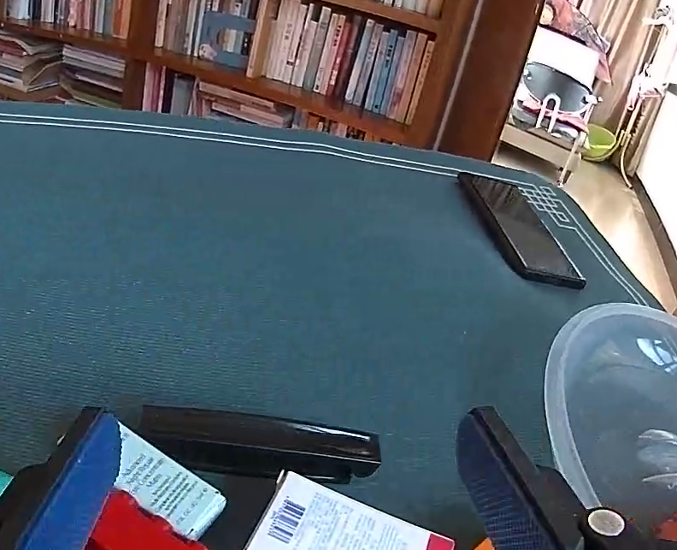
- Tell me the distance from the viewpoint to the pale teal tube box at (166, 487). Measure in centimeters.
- Roughly 17.6 centimeters.
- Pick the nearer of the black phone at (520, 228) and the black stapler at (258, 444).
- the black stapler
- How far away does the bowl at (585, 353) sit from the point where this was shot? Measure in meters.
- Close to 0.304 meters.
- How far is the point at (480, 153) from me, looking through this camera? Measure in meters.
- Approximately 1.281 meters.
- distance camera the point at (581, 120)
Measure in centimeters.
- 281.3 centimeters from the camera.
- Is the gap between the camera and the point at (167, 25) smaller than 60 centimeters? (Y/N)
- N
